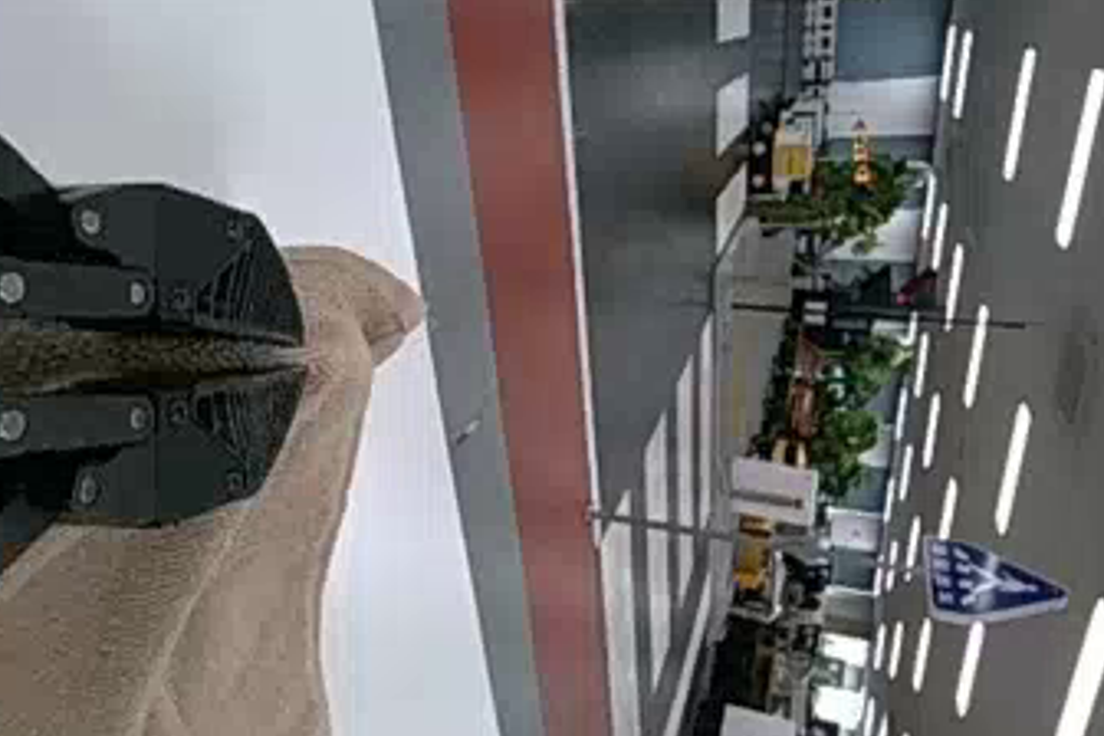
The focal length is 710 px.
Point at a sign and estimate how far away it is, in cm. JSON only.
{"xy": [984, 589], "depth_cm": 282.9}
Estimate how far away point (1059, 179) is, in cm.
569.9
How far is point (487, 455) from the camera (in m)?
2.464
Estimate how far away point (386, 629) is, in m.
0.515
